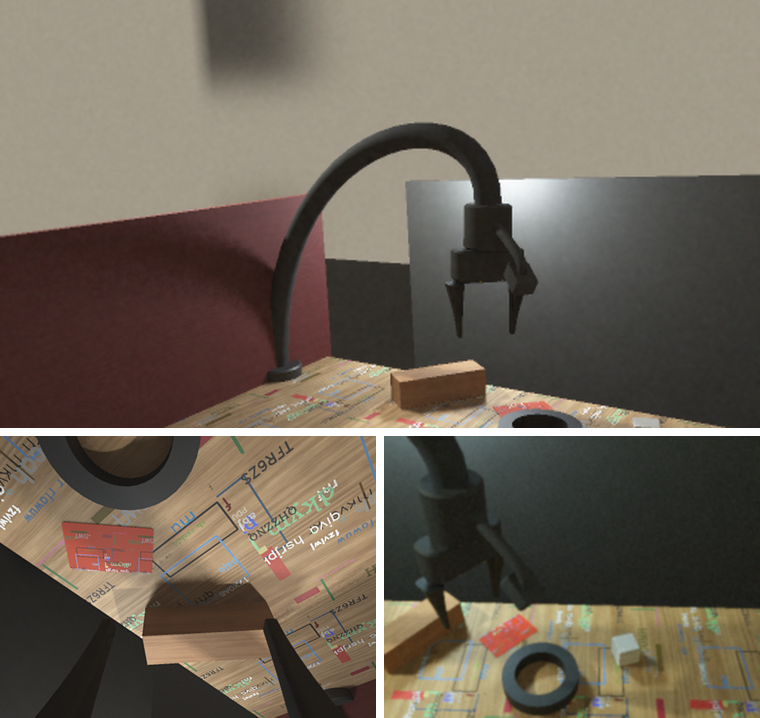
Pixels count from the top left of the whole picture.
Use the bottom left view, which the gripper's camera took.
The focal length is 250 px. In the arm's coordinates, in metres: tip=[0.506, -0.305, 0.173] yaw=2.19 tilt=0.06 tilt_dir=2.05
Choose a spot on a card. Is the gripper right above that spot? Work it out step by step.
Card: at (108, 548)
Spot straight below the gripper: (180, 517)
Error right in the picture ≈ -0.073 m
Error up in the picture ≈ -0.029 m
Picture right, in the arm's axes = (cos(yaw), sin(yaw)) = (cos(2.19), sin(2.19)) = (-0.580, 0.814)
Picture up, in the arm's axes = (-sin(yaw), cos(yaw)) = (-0.814, -0.580)
Move = error right × picture right + error up × picture up = -0.073 × (-0.580, 0.814) + (-0.029) × (-0.814, -0.580) = (0.066, -0.043) m
Target = tip + move = (0.506, -0.305) + (0.066, -0.043) = (0.572, -0.348) m
Distance to move = √(0.066² + (-0.043)²) = 0.079 m
Lined up (within 0.02 m)? 0.079 ≥ 0.02, so no
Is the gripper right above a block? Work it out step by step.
Block: at (206, 632)
Spot straight below the gripper: (180, 517)
Error right in the picture ≈ 0.023 m
Error up in the picture ≈ -0.113 m
Picture right, in the arm's axes = (cos(yaw), sin(yaw)) = (cos(2.19), sin(2.19)) = (-0.580, 0.814)
Picture up, in the arm's axes = (-sin(yaw), cos(yaw)) = (-0.814, -0.580)
Move = error right × picture right + error up × picture up = 0.023 × (-0.580, 0.814) + (-0.113) × (-0.814, -0.580) = (0.079, 0.084) m
Target = tip + move = (0.506, -0.305) + (0.079, 0.084) = (0.585, -0.221) m
Distance to move = √(0.079² + 0.084²) = 0.115 m
Lined up (within 0.02 m)? 0.115 ≥ 0.02, so no
